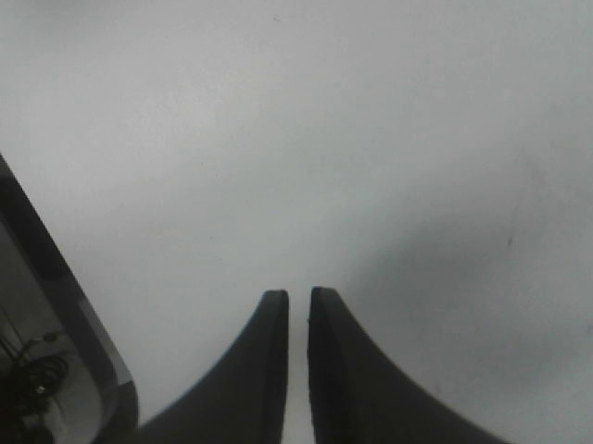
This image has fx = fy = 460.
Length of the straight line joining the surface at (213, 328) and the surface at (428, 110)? 15.5 centimetres
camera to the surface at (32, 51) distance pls 23.3 centimetres
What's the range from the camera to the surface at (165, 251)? 23.9 centimetres
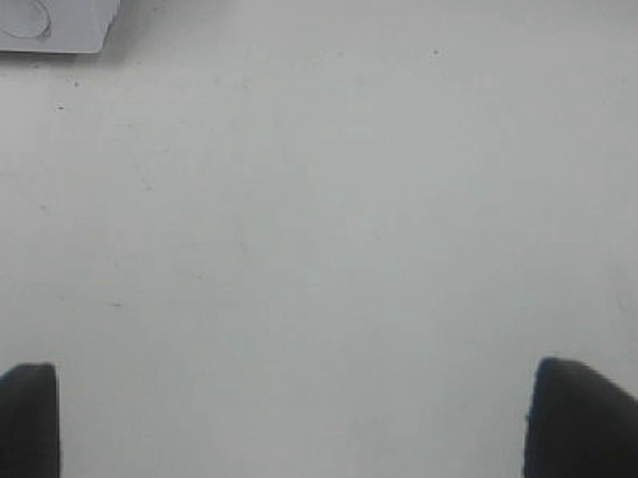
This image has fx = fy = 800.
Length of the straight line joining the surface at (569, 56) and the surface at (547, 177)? 12.1 centimetres
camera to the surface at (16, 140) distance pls 47.9 centimetres
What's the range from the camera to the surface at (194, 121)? 49.7 centimetres
